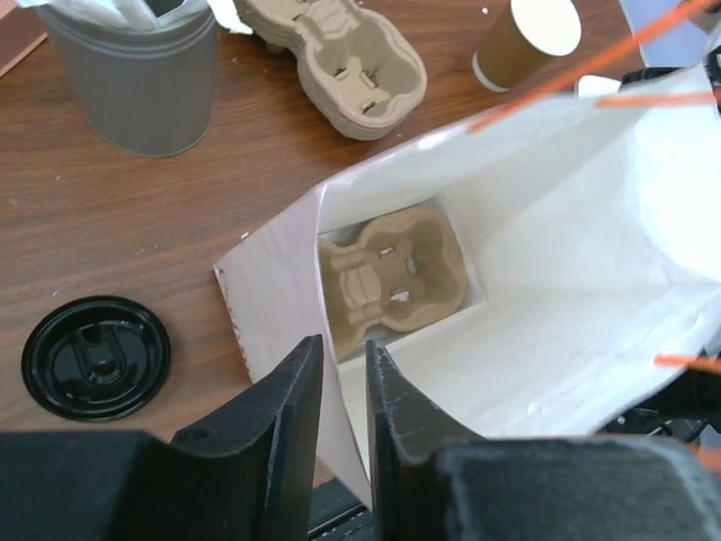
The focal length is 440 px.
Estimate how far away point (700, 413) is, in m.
0.459
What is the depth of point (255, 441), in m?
0.068
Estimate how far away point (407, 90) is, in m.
0.418
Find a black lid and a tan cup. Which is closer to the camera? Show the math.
Black lid: pixel (96, 357), depth ≈ 31.6 cm
Tan cup: pixel (534, 33), depth ≈ 44.1 cm
Compare the depths: 31.6 < 44.1
Closer: black lid
